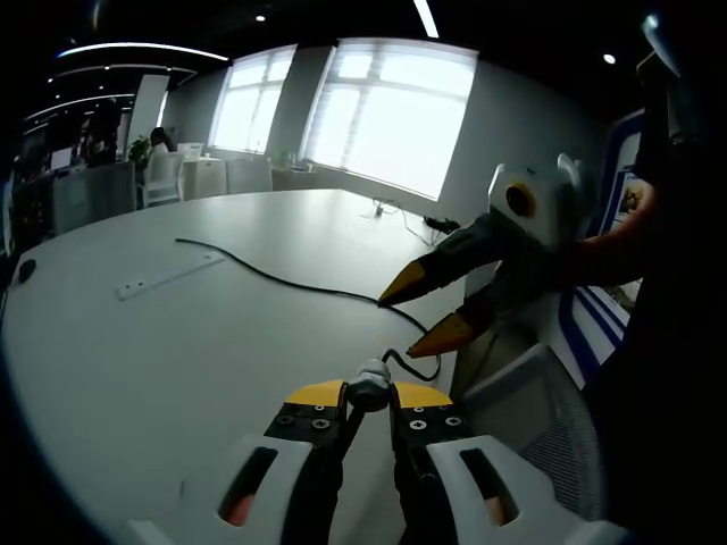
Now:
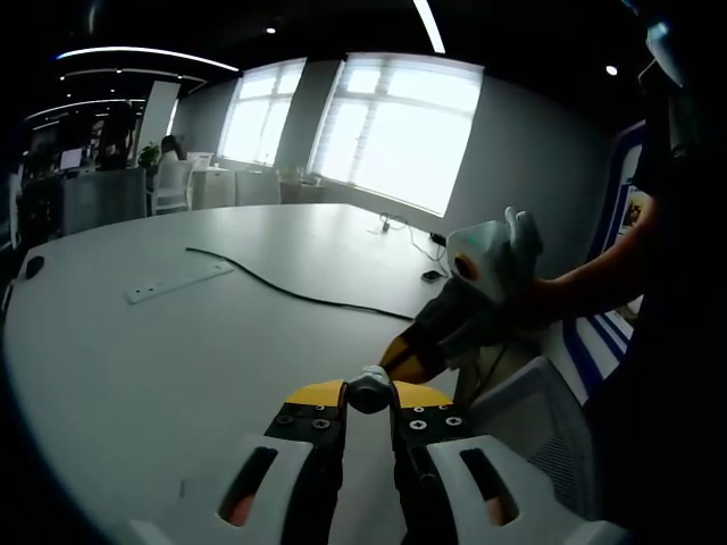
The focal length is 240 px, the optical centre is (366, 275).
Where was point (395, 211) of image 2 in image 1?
[388, 195]
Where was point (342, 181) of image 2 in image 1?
[334, 166]
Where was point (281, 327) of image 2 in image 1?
[274, 317]
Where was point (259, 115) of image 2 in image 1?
[250, 103]
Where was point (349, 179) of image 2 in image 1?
[341, 165]
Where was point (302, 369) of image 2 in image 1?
[297, 360]
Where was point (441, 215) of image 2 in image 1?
[435, 199]
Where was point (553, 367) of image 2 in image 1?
[553, 354]
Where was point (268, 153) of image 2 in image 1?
[259, 141]
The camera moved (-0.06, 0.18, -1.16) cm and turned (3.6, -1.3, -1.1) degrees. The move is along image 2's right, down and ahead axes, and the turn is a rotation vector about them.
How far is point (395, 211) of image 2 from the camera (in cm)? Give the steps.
Match in image 1: (388, 195)
Lens distortion: small
With the camera's turn undone = (388, 195) rotated by (-3.6, 1.3, 1.1) degrees = (394, 212)
Disparity in x = 394 - 395 = -1 px, too small to triangulate
Depth by eye ≈ 247.4 cm
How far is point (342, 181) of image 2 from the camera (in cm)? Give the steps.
Match in image 1: (334, 166)
Lens distortion: too large to triangulate
Depth by eye ≈ 275.0 cm
